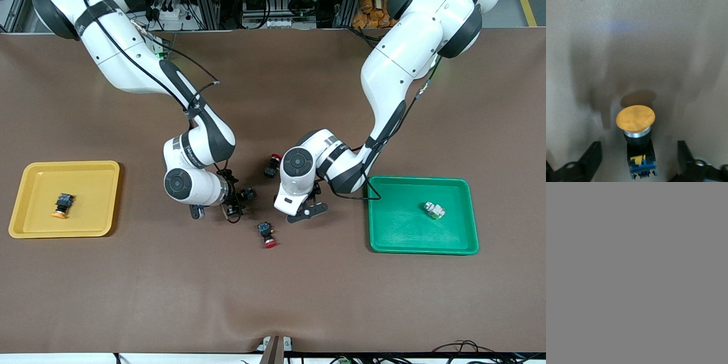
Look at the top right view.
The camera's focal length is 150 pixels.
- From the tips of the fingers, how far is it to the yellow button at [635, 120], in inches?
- About 1.5 in.
